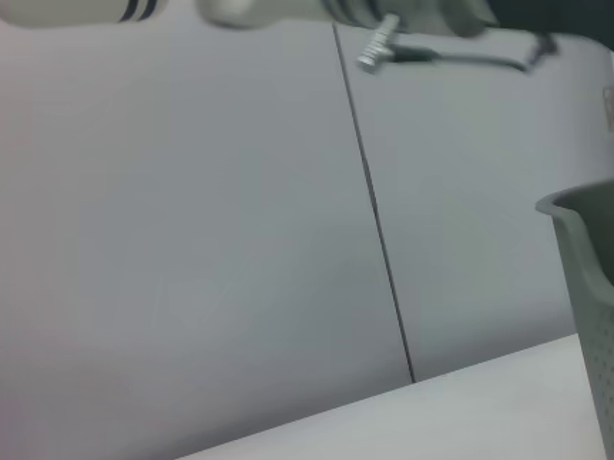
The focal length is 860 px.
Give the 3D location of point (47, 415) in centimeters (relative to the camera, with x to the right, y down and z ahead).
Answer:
(-23.8, 17.1, 82.2)

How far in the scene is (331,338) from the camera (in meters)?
0.857

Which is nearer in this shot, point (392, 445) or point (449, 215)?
point (392, 445)

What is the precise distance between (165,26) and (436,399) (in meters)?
0.418

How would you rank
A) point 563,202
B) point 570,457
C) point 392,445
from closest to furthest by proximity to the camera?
1. point 563,202
2. point 570,457
3. point 392,445

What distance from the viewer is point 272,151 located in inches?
32.46

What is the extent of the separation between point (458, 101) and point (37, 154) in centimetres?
39.7

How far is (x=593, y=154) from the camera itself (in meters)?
0.871

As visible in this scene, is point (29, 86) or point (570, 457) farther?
point (29, 86)

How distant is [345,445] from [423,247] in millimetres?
224

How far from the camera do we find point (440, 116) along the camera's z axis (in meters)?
0.846

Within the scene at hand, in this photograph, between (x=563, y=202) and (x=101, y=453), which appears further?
(x=101, y=453)

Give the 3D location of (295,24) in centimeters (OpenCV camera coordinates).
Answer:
(-1.1, -19.3, 81.2)

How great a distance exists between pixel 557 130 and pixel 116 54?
0.436 meters

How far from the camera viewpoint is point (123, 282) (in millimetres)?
818

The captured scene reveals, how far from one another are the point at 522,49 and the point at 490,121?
0.256 feet

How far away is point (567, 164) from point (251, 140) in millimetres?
324

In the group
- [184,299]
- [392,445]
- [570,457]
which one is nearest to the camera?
[570,457]

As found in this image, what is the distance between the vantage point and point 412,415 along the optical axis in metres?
0.761

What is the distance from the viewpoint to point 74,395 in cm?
82.4

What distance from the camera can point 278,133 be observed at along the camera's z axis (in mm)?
823

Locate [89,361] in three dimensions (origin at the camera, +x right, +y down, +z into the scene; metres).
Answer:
(-0.201, 0.122, 0.822)

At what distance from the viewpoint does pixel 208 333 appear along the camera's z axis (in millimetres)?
837
